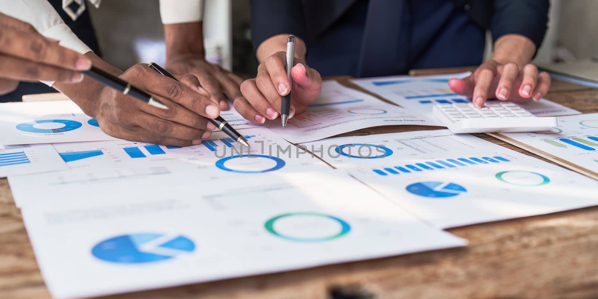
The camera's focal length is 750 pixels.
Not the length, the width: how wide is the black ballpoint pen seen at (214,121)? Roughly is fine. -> 11 millimetres.
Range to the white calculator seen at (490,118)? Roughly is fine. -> 774 millimetres.
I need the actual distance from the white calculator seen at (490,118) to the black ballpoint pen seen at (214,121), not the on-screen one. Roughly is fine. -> 282 millimetres.
